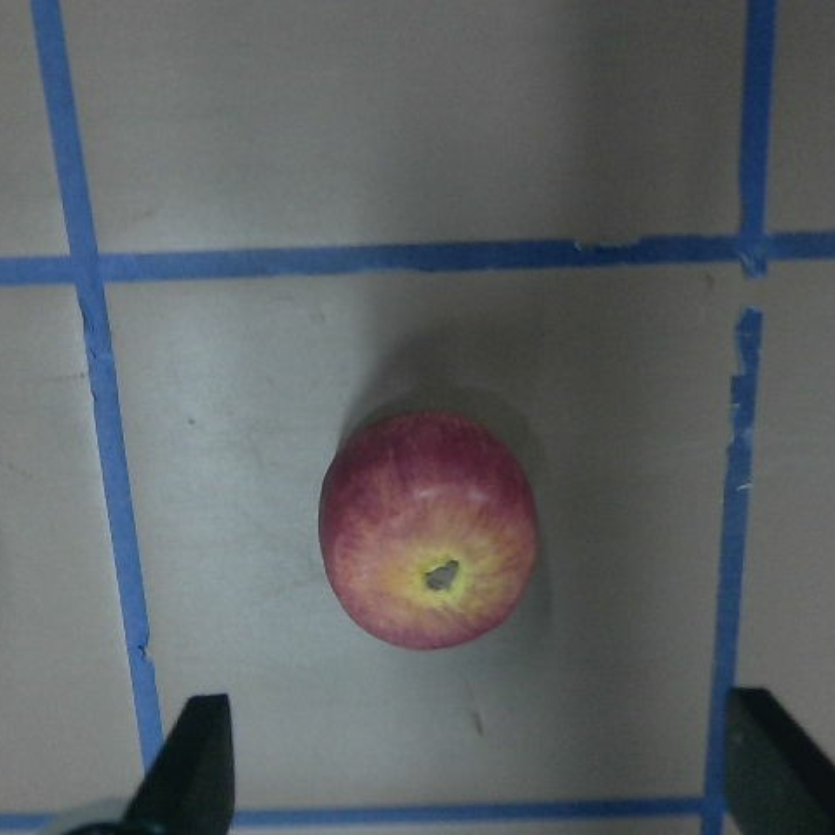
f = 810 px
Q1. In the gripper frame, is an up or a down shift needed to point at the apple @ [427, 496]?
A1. up

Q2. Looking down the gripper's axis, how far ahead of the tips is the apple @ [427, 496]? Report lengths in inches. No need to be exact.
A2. 3 in

